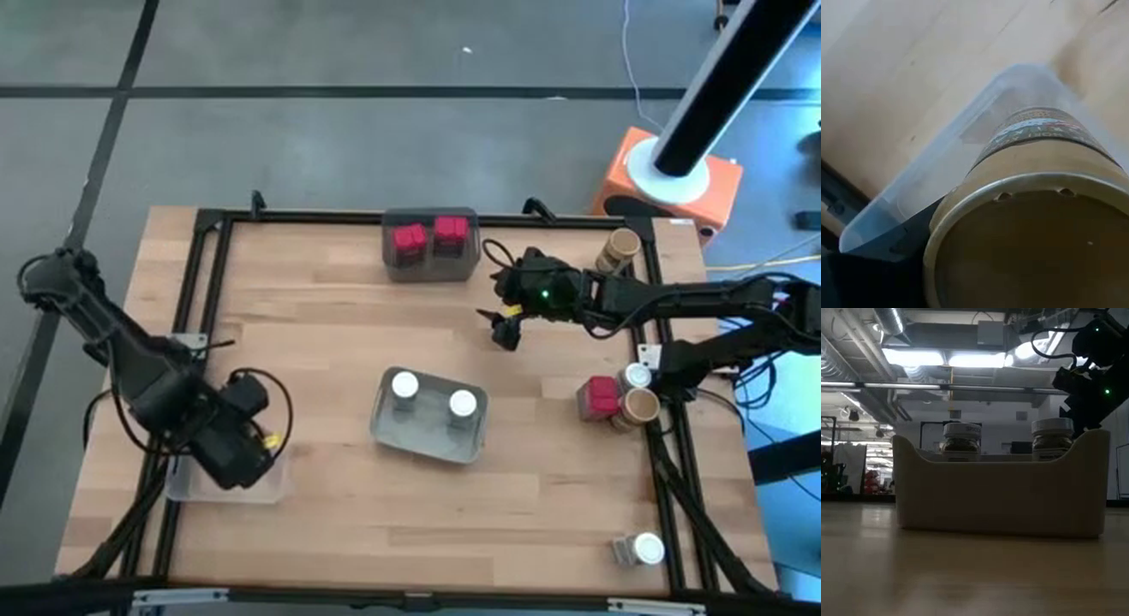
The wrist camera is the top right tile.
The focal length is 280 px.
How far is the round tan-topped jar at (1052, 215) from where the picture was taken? around 0.062 metres
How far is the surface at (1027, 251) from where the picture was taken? around 0.066 metres
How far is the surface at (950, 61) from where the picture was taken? around 0.251 metres
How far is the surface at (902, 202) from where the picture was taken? around 0.289 metres
